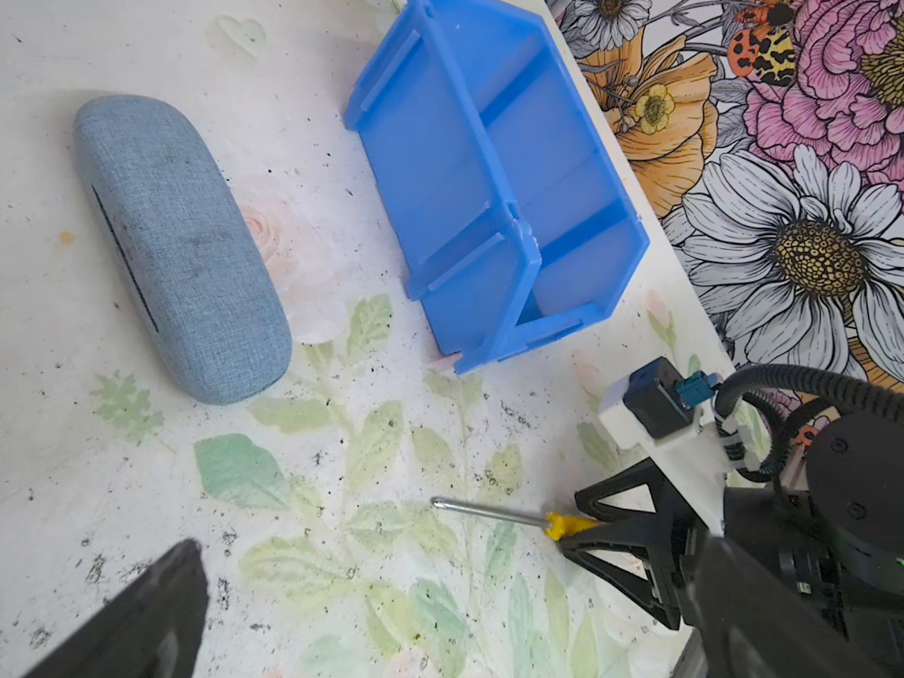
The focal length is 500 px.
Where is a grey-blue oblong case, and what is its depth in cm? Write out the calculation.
Position in the image: (167, 210)
Opposite edges: (115, 96), (250, 395)
Apparent span = sqrt((250 - 115)**2 + (395 - 96)**2) = 328 px
True span ~ 15.9 cm
Distance = focal length * true span / apparent span = 500 * 15.9 / 328 = 24.2 cm
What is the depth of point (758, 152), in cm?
66.5
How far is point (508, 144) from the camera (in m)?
0.460
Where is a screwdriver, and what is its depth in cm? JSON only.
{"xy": [555, 523], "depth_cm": 35.7}
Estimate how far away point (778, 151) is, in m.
0.651
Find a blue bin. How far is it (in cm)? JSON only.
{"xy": [520, 232], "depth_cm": 28.5}
